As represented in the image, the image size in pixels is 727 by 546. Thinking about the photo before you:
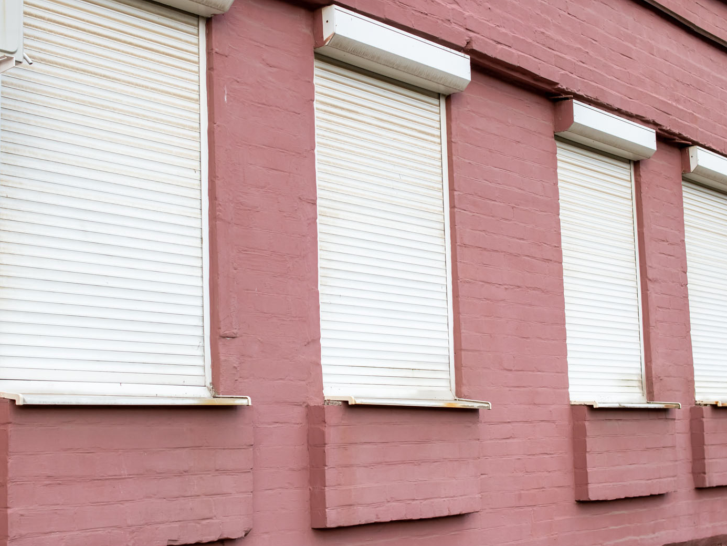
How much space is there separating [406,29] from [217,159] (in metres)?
1.79

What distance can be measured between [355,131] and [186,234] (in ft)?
5.00

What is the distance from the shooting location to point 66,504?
4538mm

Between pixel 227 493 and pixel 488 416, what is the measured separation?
7.44 ft

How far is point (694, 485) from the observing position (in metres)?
8.84

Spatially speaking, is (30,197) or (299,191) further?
(299,191)

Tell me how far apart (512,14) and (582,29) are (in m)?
0.95

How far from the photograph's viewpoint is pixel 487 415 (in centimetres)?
688

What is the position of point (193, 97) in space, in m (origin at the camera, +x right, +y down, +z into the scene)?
(-0.91, -0.94, 5.56)

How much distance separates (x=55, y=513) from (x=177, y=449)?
27.8 inches

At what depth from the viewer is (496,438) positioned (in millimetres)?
6919

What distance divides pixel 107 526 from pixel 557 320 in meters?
3.99

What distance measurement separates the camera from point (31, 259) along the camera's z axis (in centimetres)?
475

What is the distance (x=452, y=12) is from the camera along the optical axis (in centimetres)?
698

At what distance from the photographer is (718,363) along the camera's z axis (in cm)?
973

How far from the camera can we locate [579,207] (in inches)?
325

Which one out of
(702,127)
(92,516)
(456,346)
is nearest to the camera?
(92,516)

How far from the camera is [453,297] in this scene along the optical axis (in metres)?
6.85

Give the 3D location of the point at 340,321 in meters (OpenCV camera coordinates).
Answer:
(-0.14, 0.29, 6.16)

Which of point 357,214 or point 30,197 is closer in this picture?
point 30,197

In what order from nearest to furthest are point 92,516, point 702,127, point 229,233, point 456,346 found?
1. point 92,516
2. point 229,233
3. point 456,346
4. point 702,127

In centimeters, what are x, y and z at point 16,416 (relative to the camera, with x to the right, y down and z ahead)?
(-146, 61, 438)

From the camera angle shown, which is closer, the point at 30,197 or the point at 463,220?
the point at 30,197
